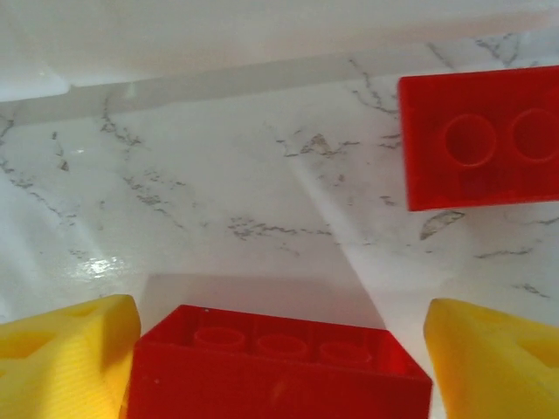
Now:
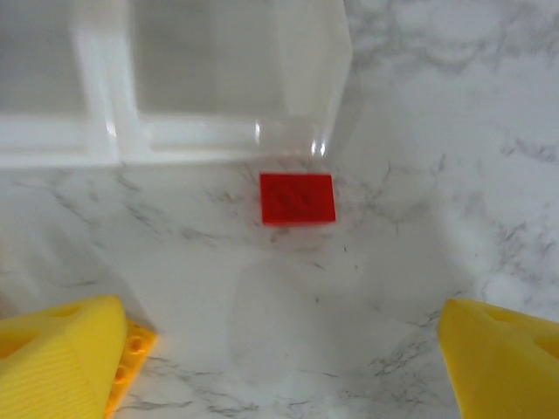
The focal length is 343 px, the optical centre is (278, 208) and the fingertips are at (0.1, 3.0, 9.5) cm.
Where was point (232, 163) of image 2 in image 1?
[325, 65]
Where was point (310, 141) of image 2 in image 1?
out of view
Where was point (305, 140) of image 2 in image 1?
out of view
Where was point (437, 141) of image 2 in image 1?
out of view
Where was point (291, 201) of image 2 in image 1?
[482, 145]
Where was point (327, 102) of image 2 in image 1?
out of view
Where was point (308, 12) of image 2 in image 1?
out of view
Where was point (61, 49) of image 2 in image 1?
out of view
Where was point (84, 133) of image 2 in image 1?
out of view
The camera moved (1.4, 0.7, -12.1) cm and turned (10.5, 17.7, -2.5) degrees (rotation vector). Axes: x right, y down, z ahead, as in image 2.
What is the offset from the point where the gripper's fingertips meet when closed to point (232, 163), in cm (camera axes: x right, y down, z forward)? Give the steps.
Same point in image 1: (325, 65)
Lens distortion: small
With the camera's turn undone = (325, 65) rotated by (-10.5, -17.7, 2.5) degrees = (223, 134)
Parallax in y = 134 - 163 = -29 px
Pixels from centre = 134 - 208 = -74 px
Depth = (focal length · move down - pixels from centre · move ahead) / parallax = (343 · 0.7 - (-74) · (-12.1)) / (-29) = (240.1 - 895.4) / (-29) = -655.3 / (-29) = 22.6 cm
Right of the camera = (x - centre x) · depth / focal length = (232 - 278) · 22.6 / 343 = -3.0 cm
Down from the camera = (y - centre y) · depth / focal length = (163 - 208) · 22.6 / 343 = -3.0 cm
From the fingertips = (right, down, depth) - fingertips = (-3.0, -3.0, 22.6) - (0.1, 3.0, 9.5) = (-3.1, -6.0, 13.1) cm
Is that point where the fingertips would close? no
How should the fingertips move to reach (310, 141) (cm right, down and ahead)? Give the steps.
Same point in image 1: out of view, so can't triangulate
Depth by eye ≈ 20.8 cm
Right of the camera = (x - centre x) · depth / focal length = (310 - 278) · 20.8 / 343 = 1.9 cm
Down from the camera = (y - centre y) · depth / focal length = (141 - 208) · 20.8 / 343 = -4.1 cm
From the fingertips = (right, down, depth) - fingertips = (1.9, -4.1, 20.8) - (0.1, 3.0, 9.5) = (1.8, -7.1, 11.3) cm
Is that point where the fingertips would close? no
